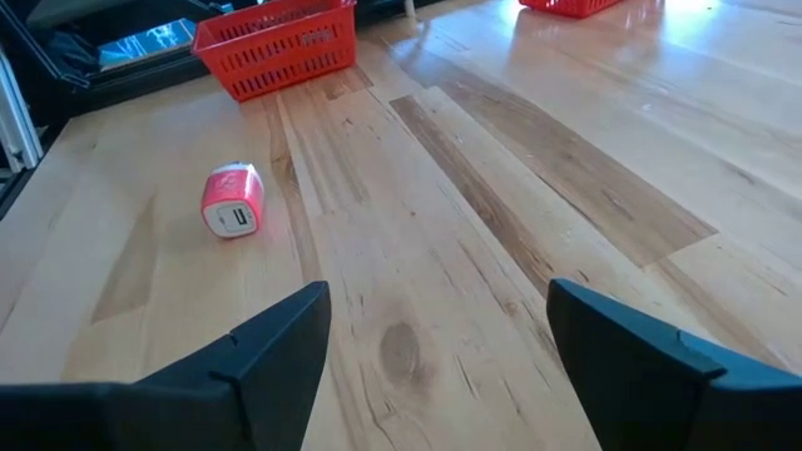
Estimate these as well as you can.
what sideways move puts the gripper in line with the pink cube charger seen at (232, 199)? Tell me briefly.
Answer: That's 109 mm left.
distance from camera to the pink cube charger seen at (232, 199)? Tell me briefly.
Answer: Estimated at 226 mm.
